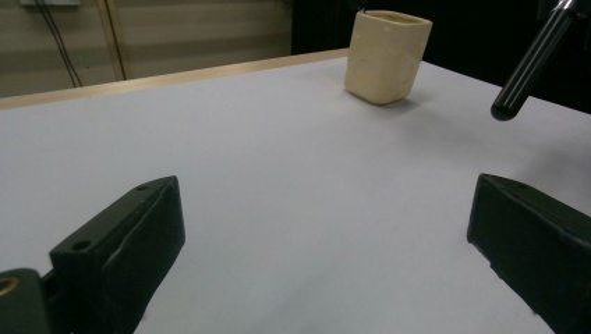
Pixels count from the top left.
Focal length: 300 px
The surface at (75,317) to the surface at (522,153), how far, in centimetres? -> It comes to 43.0 cm.
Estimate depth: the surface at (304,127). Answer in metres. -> Close to 0.353 m.
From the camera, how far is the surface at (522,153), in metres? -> Somewhere near 0.354 m.
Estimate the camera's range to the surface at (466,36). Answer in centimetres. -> Approximately 84.3 cm.
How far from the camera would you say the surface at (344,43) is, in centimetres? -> Roughly 120.2 cm from the viewpoint.
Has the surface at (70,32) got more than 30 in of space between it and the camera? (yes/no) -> yes
